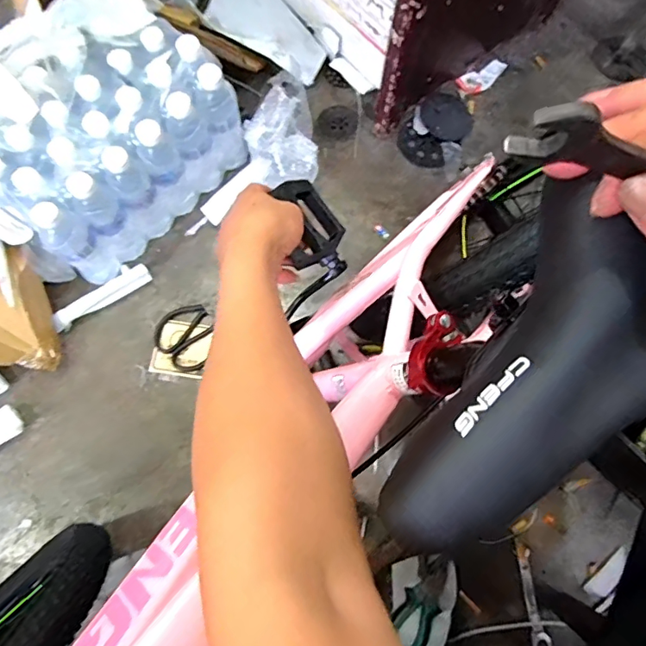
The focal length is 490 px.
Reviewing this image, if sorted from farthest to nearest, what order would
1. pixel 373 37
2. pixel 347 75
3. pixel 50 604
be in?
pixel 347 75
pixel 373 37
pixel 50 604

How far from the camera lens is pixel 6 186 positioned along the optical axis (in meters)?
0.696

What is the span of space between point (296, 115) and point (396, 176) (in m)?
0.215

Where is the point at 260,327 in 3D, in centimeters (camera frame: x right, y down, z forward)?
(-3.9, 0.3, 30.6)

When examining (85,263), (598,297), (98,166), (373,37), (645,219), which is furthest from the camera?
(373,37)

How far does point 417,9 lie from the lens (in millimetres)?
703

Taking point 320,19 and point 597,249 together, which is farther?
point 320,19

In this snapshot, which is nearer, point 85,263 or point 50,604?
point 50,604

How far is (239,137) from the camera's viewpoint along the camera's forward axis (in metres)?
0.870

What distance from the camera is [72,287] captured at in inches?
33.76

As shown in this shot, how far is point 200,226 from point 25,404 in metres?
0.422

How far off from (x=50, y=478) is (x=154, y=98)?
615 mm

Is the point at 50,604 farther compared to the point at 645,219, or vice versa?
the point at 50,604

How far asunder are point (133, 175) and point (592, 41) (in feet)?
3.156

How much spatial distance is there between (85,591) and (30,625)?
0.204ft

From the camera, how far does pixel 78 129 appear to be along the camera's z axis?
2.279 feet

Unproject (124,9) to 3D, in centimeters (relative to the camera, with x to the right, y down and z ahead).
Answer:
(-29.9, -47.1, 74.4)

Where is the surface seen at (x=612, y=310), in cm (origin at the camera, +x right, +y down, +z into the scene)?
(12.3, -0.5, 21.5)

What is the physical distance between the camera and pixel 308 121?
931mm

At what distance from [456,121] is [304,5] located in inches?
14.64

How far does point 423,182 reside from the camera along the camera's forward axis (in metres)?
0.938

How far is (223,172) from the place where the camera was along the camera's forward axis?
915mm

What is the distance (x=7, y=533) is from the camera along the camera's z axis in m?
0.745
